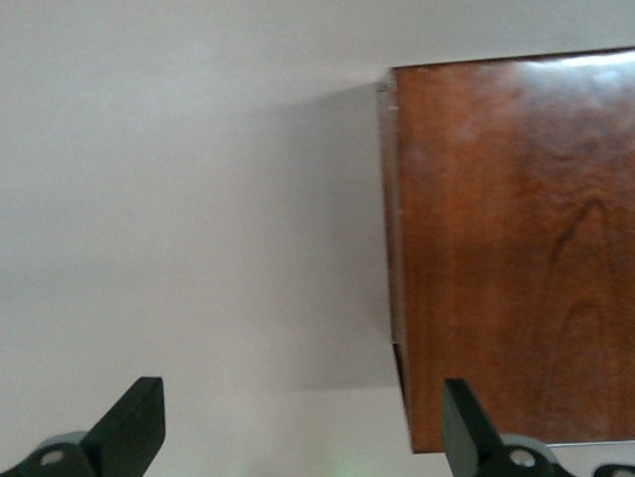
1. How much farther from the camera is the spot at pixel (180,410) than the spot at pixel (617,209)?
32.4 centimeters
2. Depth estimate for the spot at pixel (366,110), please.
56.9 centimeters
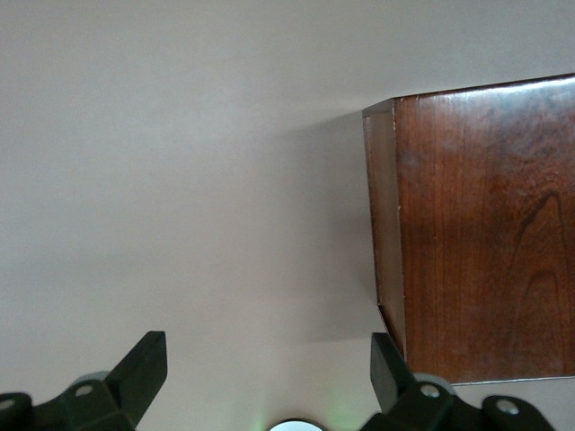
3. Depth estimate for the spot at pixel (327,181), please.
58.3 centimeters
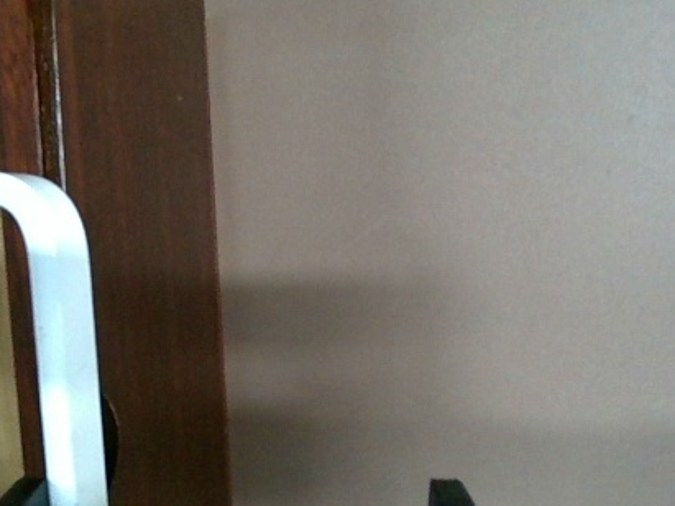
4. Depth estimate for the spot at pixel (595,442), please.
25.5 centimeters
